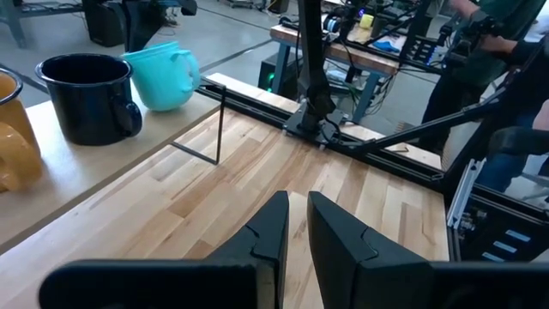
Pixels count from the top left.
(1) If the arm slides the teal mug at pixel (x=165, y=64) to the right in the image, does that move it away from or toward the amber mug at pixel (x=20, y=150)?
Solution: Away from
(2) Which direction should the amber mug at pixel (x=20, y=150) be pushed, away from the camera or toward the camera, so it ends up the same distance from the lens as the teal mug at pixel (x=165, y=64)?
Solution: Away from the camera
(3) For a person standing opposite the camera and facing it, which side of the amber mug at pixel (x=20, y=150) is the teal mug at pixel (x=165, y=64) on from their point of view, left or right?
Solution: Left
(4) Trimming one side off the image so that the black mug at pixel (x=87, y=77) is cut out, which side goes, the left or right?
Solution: Left
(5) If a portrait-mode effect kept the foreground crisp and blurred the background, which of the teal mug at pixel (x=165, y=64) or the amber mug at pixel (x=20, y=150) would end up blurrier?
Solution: The teal mug
